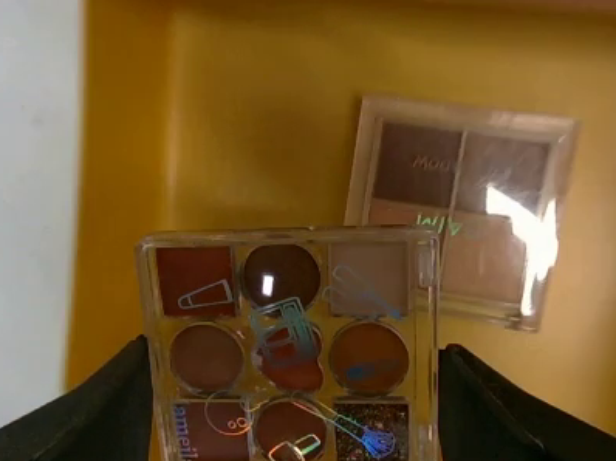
Is the spot at column 352, row 296 nearer the camera than the spot at column 266, row 13, or is it the reverse? -> The spot at column 352, row 296
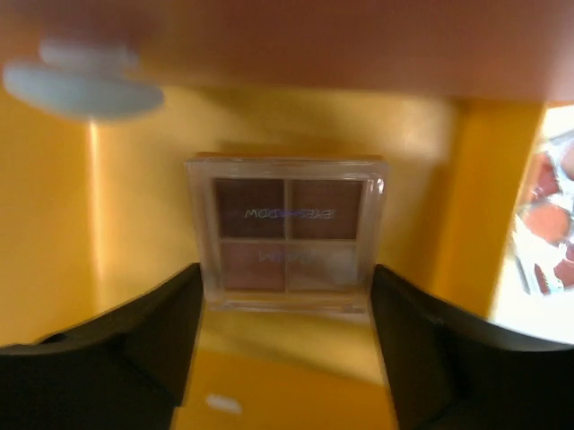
Is the spot at column 376, row 399 nearer the camera than the spot at column 366, row 236, or is it the reverse? -> The spot at column 366, row 236
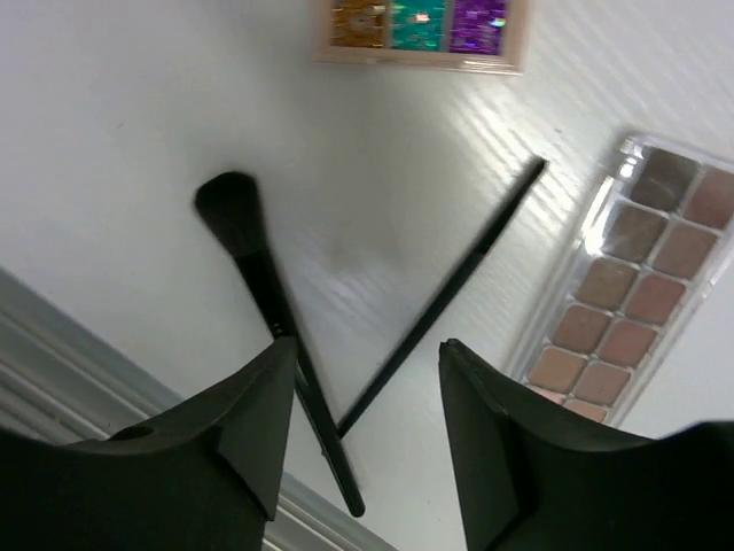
Is the spot at column 696, row 142 nearer the camera than the spot at column 16, row 317, or is it the reverse? -> The spot at column 696, row 142
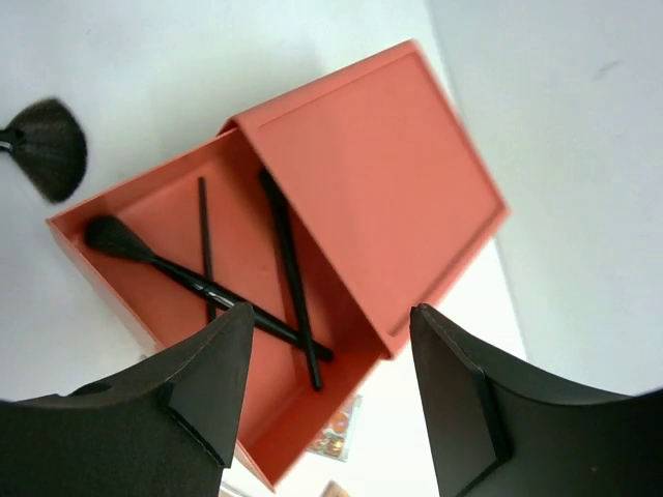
Is the spot at column 469, row 85 nearer the camera than the spot at column 435, row 185, or is it the reverse? -> The spot at column 435, row 185
